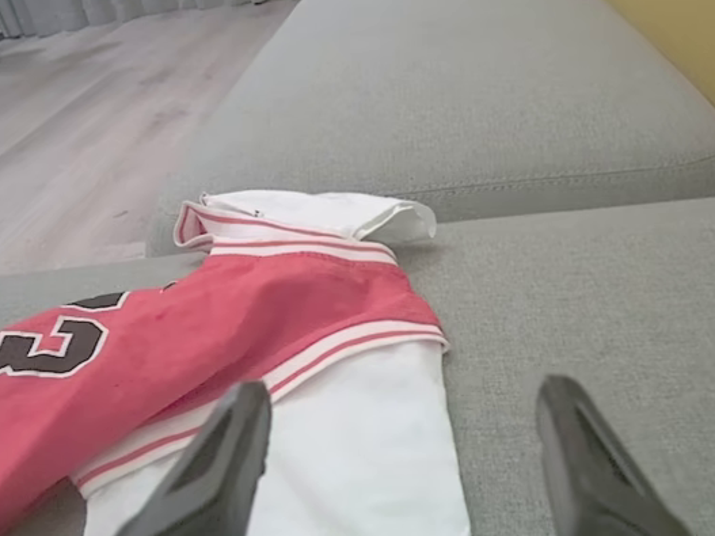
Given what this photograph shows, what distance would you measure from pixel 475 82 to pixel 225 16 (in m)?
2.943

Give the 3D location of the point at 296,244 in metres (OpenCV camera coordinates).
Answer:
(-0.031, -0.011, 0.351)

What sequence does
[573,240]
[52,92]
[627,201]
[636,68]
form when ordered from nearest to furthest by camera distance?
[573,240]
[627,201]
[636,68]
[52,92]

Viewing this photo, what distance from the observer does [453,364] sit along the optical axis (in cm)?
29.0

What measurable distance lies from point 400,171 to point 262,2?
328.9 centimetres

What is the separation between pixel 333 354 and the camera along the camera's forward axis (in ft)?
0.944

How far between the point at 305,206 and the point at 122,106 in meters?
2.062

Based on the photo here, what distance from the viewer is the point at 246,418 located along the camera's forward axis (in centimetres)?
9.5

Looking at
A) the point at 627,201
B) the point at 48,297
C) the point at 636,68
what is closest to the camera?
the point at 48,297

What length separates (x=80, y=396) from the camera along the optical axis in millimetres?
248

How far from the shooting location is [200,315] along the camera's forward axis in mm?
294

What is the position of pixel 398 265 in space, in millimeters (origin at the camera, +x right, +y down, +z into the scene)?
(22, -1, 356)

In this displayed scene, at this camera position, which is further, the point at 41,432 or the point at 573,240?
the point at 573,240

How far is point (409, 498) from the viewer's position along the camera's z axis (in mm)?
224

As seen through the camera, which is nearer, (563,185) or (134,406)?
(134,406)

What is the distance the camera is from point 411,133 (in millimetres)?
622

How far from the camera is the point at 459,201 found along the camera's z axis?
569 millimetres

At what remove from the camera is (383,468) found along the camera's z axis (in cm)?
23.8

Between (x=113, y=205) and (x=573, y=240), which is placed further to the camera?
(x=113, y=205)

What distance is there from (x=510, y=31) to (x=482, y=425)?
69.1 cm

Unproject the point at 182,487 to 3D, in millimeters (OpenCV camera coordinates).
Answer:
(-22, 28, 83)

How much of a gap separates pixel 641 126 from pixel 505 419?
1.364ft

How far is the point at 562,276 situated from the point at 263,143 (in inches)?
15.52
